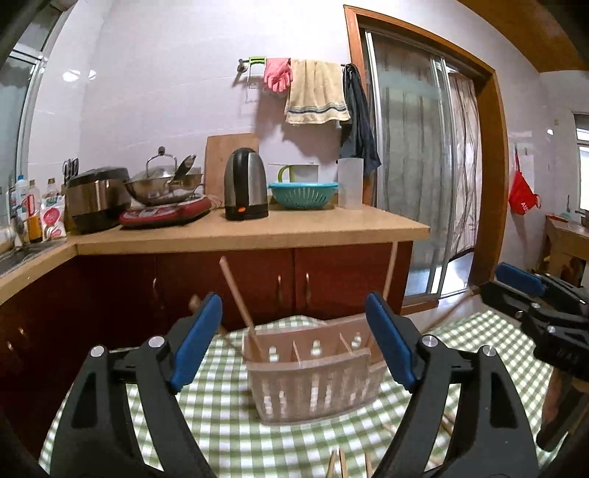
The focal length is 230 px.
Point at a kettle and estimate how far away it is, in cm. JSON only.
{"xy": [245, 184], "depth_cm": 66.4}
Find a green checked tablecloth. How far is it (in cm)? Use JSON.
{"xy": [221, 423], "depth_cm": 23.2}
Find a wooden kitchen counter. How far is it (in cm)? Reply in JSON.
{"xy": [258, 230], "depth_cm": 58.0}
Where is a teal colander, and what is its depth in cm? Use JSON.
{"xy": [304, 193], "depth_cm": 82.2}
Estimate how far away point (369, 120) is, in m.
0.950
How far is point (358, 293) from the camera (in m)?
0.637
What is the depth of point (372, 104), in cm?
111.0
